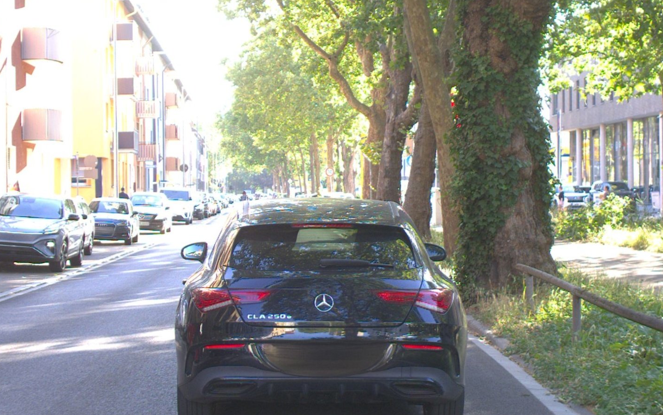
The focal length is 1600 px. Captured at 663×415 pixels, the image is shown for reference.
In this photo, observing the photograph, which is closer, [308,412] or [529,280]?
[308,412]

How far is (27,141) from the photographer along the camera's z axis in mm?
52838

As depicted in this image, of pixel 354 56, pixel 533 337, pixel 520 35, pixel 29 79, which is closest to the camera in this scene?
pixel 533 337

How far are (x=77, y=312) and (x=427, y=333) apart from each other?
1253cm

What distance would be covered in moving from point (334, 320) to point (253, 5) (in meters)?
48.4

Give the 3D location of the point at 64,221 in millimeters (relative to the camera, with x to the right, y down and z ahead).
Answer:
(-5523, 287, 33039)

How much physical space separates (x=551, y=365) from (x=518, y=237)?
19.4 ft

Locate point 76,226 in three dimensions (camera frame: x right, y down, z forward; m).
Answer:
(-5.29, 0.39, 33.09)

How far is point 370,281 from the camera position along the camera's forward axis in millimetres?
8882

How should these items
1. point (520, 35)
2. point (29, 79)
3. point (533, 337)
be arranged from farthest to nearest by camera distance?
point (29, 79) → point (520, 35) → point (533, 337)

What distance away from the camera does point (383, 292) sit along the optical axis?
8.88 metres

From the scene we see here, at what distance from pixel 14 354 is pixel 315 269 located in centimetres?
690

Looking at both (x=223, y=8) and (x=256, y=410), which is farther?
(x=223, y=8)

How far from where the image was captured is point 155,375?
42.7ft

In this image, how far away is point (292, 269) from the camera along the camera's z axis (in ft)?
29.4

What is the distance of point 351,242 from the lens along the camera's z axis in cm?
928

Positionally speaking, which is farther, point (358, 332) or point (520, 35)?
point (520, 35)

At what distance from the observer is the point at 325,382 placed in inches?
346

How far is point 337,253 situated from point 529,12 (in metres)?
10.3

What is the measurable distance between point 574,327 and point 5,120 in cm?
3643

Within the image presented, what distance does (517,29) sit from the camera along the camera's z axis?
62.1 feet

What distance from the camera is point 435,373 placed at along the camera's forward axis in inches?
347

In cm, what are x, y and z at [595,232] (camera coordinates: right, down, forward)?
(662, 61, 4030)
